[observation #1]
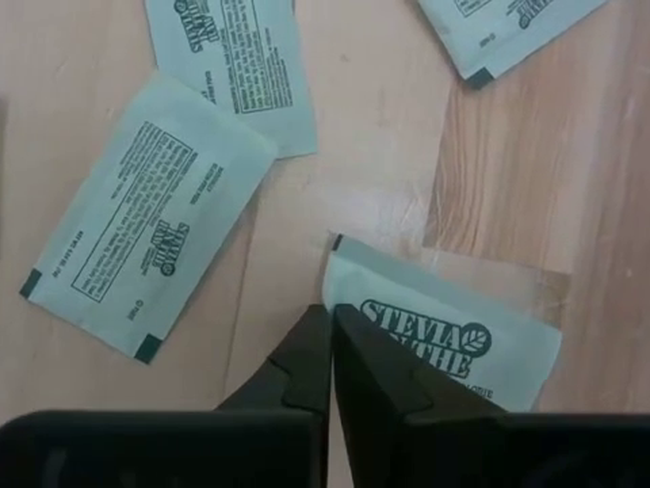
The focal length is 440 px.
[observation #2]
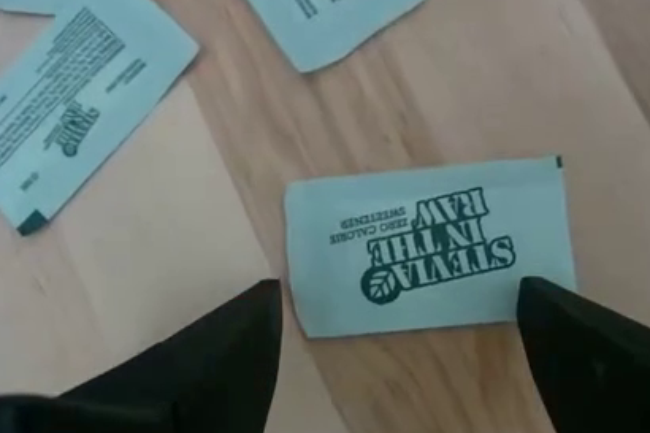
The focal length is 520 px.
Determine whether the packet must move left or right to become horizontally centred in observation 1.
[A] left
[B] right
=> B
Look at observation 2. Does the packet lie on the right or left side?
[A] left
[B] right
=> A
